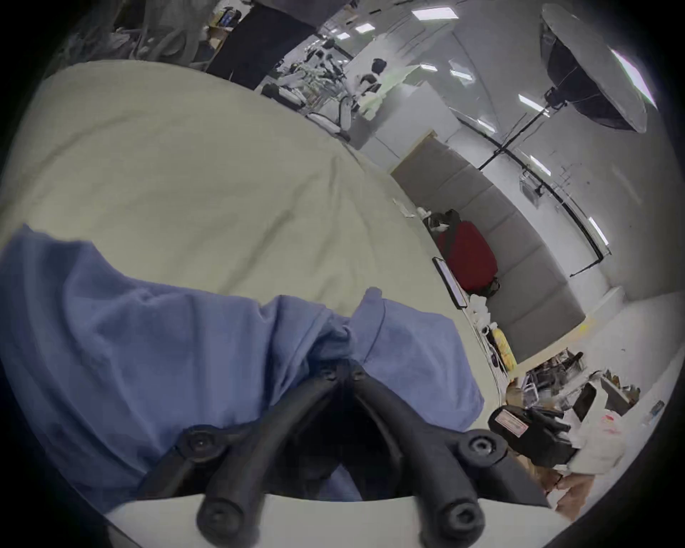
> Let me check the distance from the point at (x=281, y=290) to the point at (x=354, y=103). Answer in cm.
approximately 305.3 cm
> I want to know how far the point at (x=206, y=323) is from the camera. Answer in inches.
approximately 3.3 in
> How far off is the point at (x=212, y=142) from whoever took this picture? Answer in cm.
approximately 19.3 cm
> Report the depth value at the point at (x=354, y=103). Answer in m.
approximately 2.114 m
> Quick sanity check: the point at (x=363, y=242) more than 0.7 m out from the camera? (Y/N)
N
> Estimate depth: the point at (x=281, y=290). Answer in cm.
approximately 15.3 cm
